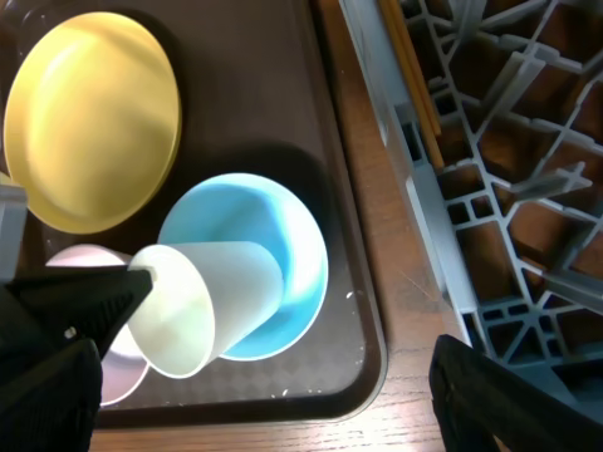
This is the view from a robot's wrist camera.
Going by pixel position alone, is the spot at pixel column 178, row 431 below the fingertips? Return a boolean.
true
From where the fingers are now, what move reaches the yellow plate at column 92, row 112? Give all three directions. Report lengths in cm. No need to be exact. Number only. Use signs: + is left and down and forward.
15, -1, 29
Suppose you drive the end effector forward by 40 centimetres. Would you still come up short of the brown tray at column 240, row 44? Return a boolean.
false
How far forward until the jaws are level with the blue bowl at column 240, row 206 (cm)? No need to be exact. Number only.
21
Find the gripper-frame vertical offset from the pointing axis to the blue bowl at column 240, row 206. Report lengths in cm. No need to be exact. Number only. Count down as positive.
4
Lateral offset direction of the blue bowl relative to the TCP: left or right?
left
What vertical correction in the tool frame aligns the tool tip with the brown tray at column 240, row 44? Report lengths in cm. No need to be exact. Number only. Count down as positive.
-7
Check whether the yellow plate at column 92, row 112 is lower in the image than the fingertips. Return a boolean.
false
